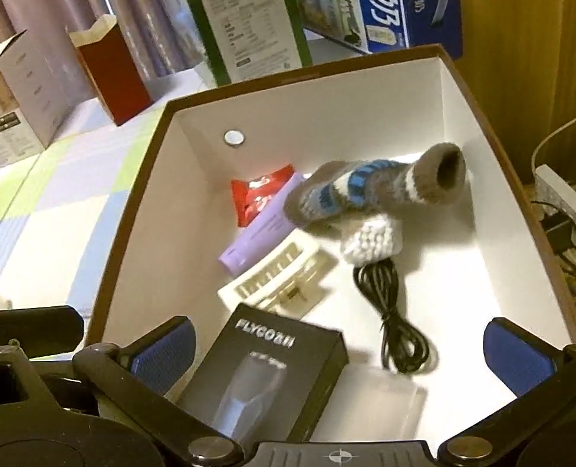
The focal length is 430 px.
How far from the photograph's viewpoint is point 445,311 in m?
0.301

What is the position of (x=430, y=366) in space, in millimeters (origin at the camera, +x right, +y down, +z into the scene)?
(94, 90, 278)

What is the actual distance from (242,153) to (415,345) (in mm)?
240

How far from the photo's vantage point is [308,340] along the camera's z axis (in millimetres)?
268

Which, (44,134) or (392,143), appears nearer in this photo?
(392,143)

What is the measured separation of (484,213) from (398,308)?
0.307ft

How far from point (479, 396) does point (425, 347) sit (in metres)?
0.050

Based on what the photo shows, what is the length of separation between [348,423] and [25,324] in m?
0.200

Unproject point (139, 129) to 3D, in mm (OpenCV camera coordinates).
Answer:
(-214, -145, 595)

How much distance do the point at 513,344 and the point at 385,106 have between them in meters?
0.303

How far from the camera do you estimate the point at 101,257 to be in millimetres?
445

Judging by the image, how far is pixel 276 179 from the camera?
40.3cm

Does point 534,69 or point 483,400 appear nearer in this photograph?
point 483,400

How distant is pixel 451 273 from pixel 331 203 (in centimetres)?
10.6

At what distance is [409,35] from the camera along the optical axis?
0.454 meters

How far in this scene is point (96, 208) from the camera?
0.504m

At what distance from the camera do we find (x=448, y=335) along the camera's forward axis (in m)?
0.288

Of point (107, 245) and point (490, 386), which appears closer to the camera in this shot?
point (490, 386)

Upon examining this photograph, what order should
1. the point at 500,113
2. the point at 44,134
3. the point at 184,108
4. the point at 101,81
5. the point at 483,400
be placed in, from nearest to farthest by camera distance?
the point at 483,400 → the point at 184,108 → the point at 101,81 → the point at 44,134 → the point at 500,113

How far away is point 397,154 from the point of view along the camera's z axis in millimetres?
410

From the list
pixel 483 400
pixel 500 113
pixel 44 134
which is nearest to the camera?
pixel 483 400

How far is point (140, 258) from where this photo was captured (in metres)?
0.290

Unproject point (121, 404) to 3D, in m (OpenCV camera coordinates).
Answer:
(-0.030, 0.030, 0.070)
